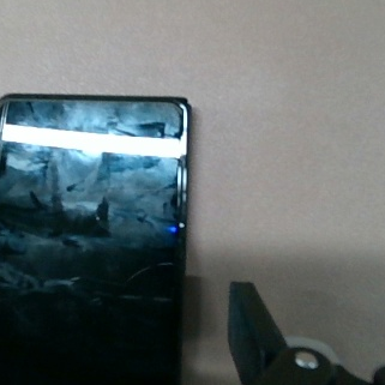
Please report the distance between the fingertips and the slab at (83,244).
1.9 centimeters
